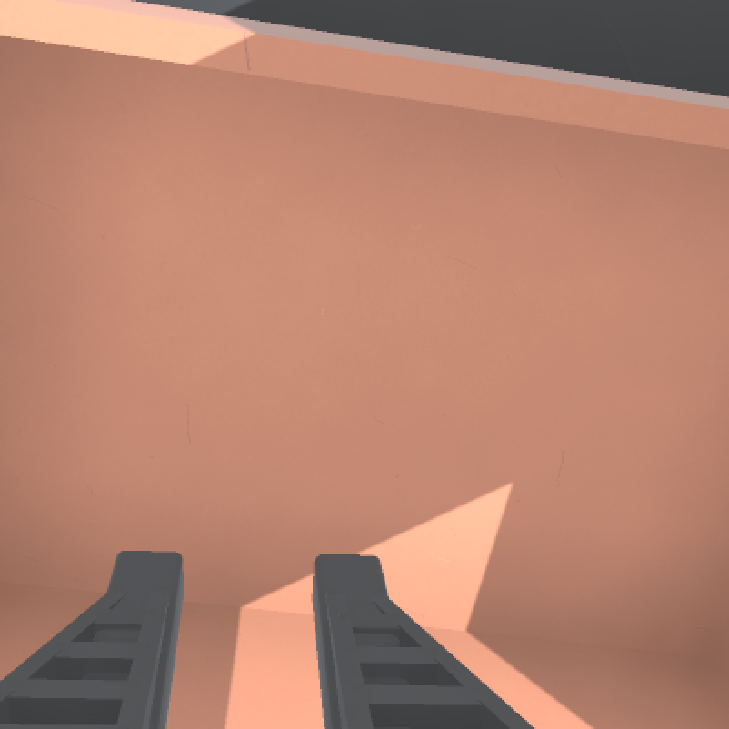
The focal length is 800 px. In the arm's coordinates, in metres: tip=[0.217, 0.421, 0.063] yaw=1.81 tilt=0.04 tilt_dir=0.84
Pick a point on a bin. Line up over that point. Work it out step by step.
Bin: pixel (286, 386)
Spot straight below the gripper: (245, 369)
Offset right in the image: about 0.009 m
Offset up in the image: about -0.004 m
Image right, in the arm's axes = (cos(yaw), sin(yaw)) = (cos(1.81), sin(1.81)) = (-0.237, 0.972)
Image up, in the arm's axes = (-sin(yaw), cos(yaw)) = (-0.972, -0.237)
Move = offset right * image right + offset up * image up = 0.009 * (-0.237, 0.972) + (-0.004) * (-0.972, -0.237) = (0.002, 0.010) m
New position = tip + move = (0.217, 0.421) + (0.002, 0.010) = (0.219, 0.431) m
Length of the move = sqrt(0.002^2 + 0.010^2) = 0.010 m
Already lined up (within 0.02 m)? 0.010 < 0.02, so yes
